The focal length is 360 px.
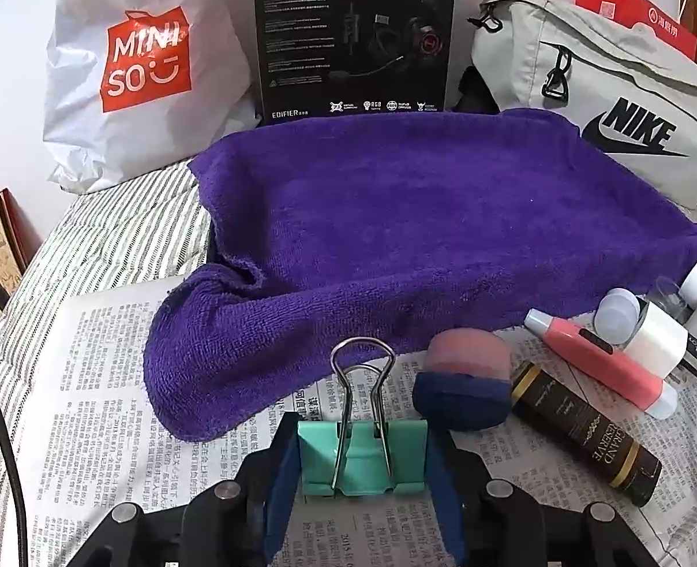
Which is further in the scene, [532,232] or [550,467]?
[532,232]

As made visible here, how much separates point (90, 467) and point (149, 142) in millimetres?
291

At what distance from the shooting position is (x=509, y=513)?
0.057 meters

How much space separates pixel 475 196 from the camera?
0.769 feet

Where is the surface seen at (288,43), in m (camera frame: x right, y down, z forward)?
(-0.064, -0.256, 0.307)

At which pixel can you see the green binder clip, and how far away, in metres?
(362, 460), 0.098 metres

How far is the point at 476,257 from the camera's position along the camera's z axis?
0.183 metres

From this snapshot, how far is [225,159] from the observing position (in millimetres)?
223

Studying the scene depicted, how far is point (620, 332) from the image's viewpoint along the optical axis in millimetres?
136

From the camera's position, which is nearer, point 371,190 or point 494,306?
point 494,306

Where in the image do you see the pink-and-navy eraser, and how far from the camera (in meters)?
[463,379], 0.114 meters

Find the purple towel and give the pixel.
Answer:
(426, 220)

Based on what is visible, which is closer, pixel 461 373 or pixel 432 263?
pixel 461 373

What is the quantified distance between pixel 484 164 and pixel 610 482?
0.258m

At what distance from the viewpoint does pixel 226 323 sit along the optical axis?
0.111 meters

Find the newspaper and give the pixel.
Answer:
[97, 394]

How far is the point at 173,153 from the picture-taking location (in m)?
0.309

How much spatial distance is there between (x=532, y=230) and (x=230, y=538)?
22.4cm

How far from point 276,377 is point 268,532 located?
0.068 meters

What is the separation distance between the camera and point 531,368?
126mm

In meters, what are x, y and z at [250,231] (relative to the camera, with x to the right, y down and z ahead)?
(-0.054, -0.030, 0.189)
